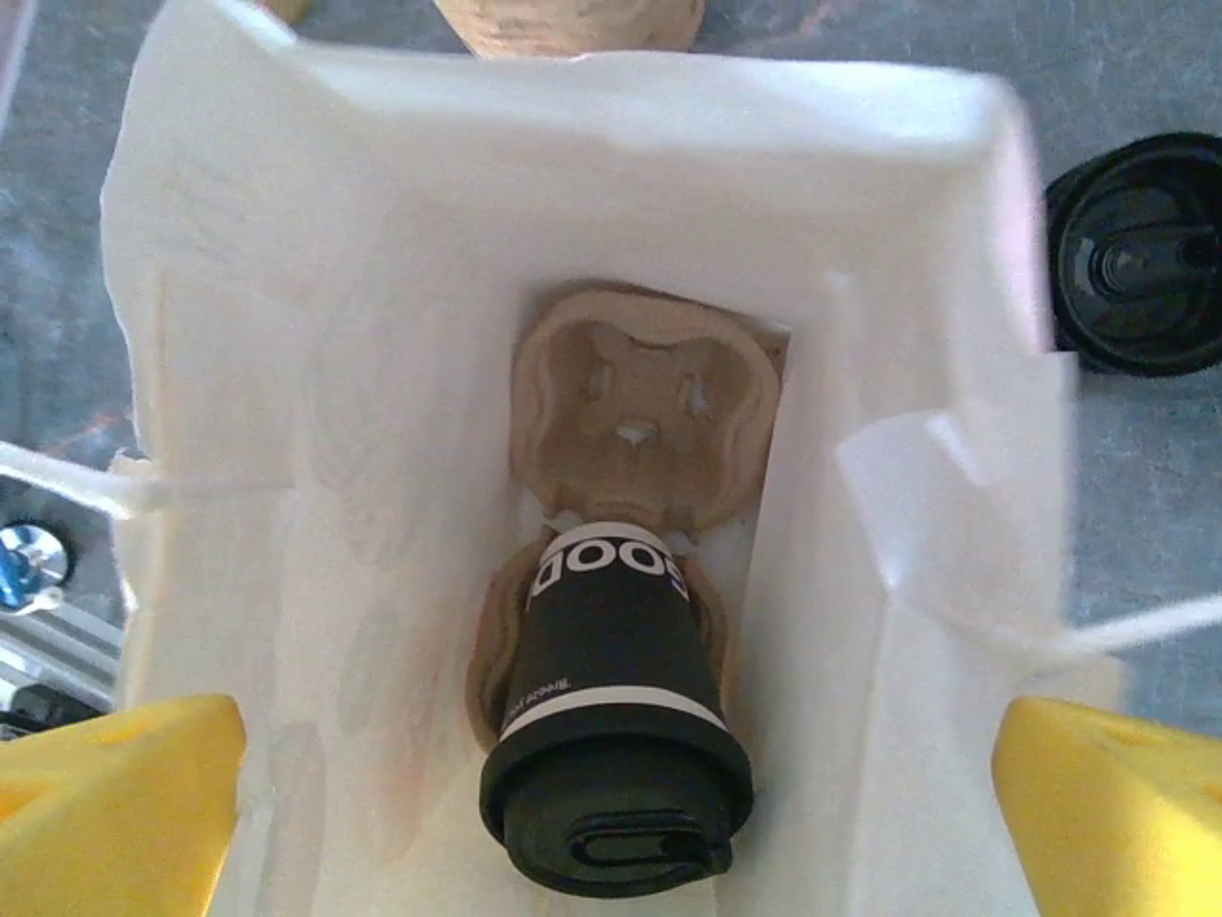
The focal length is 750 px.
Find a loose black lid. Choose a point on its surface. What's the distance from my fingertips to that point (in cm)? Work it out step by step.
Where the fingertips would meet: at (621, 733), depth ≈ 9.3 cm
Loose black lid: at (1140, 277), depth ≈ 29.5 cm
Ahead = object depth − fingertip depth = 29.5 − 9.3 = 20.2 cm
Right of the fingertips ≈ 20.8 cm
Down from the fingertips ≈ -10.5 cm
Total distance = √(ahead² + right² + down²) = √(20.2² + 20.8² + (-10.5)²) = 30.8 cm
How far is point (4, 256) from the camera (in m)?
0.45
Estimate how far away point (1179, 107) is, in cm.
32.0
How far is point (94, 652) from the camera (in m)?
0.43
